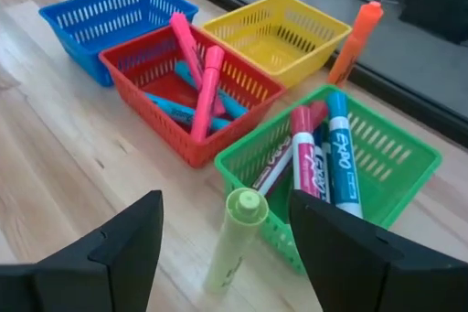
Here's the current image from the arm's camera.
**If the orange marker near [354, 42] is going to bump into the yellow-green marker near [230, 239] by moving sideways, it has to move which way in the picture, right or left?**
left

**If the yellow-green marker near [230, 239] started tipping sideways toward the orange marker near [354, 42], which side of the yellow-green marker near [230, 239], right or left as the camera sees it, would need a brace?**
right

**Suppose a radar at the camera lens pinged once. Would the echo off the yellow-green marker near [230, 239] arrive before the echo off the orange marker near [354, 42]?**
yes

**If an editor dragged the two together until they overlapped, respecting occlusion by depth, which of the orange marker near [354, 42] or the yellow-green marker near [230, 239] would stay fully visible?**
the yellow-green marker

